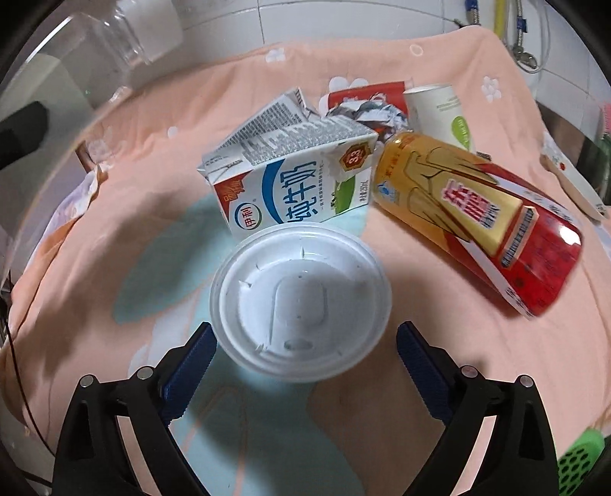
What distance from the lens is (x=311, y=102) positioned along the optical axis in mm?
312

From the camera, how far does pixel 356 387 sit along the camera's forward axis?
102 mm

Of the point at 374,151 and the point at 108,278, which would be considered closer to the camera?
the point at 374,151

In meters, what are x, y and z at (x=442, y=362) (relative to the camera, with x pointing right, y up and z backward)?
(0.052, -0.039, -0.071)

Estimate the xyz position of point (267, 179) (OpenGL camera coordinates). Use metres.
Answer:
(-0.020, 0.044, -0.122)

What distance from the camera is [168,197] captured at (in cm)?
23.0

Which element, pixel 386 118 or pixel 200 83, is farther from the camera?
pixel 200 83

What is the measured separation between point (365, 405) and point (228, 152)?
15.7cm

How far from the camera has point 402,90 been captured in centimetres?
20.9

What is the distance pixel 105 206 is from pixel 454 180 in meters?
0.414

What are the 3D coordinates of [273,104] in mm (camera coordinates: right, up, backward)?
(-23, 113, -143)

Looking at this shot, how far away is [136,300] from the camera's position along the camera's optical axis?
0.481ft

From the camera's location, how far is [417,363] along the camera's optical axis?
0.083m

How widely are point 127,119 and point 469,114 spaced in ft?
1.961

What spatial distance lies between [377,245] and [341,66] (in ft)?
1.037

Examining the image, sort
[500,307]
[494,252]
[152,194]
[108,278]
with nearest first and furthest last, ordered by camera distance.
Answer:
[494,252] < [500,307] < [108,278] < [152,194]

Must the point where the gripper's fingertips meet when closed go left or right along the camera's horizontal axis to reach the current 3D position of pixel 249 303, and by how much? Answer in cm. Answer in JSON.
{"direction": "left", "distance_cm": 3.0}

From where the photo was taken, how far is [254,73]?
27.6cm

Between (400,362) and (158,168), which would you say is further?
(158,168)

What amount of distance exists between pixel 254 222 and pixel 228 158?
42 mm

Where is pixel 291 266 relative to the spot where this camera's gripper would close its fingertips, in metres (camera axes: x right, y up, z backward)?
(-0.008, 0.033, 0.001)

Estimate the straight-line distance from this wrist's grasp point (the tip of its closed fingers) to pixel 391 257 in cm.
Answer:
7.1

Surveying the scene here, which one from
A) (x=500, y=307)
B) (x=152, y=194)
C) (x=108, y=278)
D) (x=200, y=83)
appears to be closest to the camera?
(x=500, y=307)

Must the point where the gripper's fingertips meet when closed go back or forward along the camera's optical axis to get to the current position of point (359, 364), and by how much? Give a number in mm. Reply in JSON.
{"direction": "back", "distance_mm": 20}

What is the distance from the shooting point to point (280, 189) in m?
0.133

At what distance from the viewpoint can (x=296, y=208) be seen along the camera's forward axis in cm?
15.0

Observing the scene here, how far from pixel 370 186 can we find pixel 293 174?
2.68 inches
